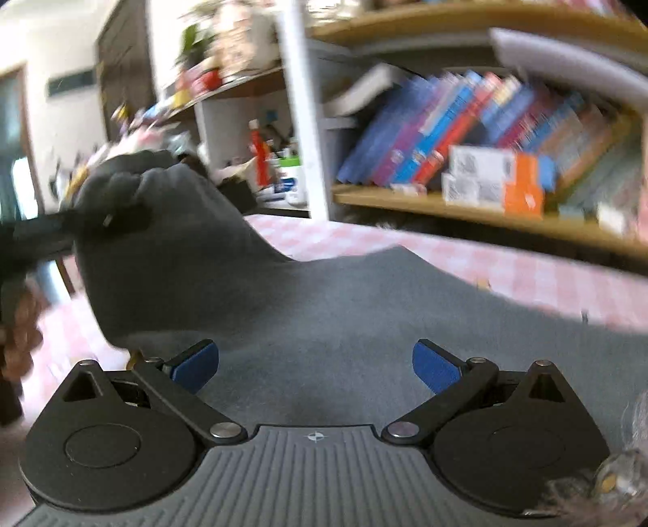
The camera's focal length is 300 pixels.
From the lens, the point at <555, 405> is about 2.0 in away.
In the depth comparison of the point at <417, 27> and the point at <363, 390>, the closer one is the point at <363, 390>.
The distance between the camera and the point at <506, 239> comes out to 15.2 in.
